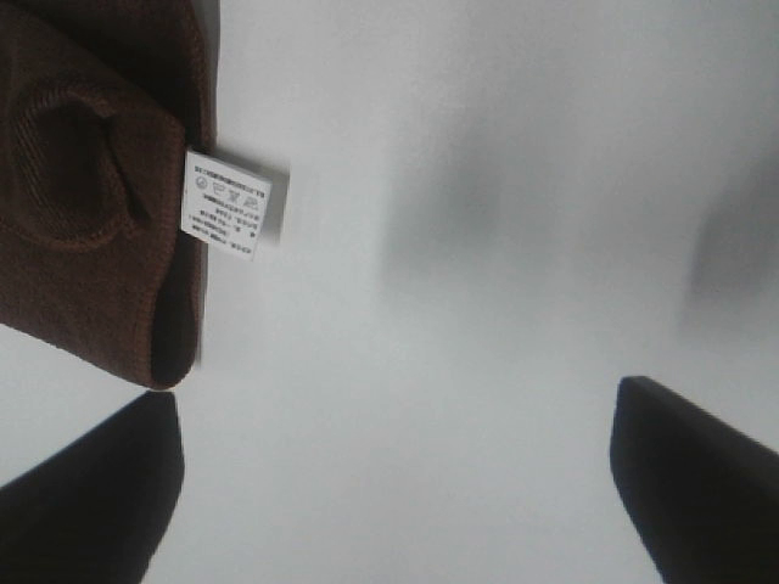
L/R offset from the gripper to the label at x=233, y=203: Left: 4.2 centimeters.
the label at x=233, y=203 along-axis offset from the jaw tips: 6.2 centimeters.
